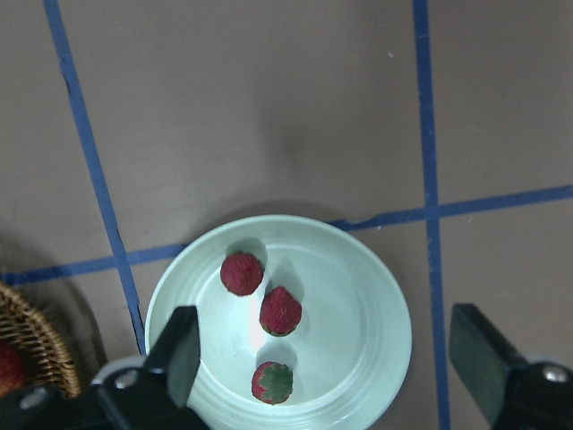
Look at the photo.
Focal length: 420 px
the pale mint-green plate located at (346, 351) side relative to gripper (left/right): Right.
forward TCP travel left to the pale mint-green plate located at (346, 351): 15.3 centimeters.
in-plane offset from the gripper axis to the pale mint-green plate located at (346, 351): 2.7 centimeters to the right, 10.3 centimeters down.
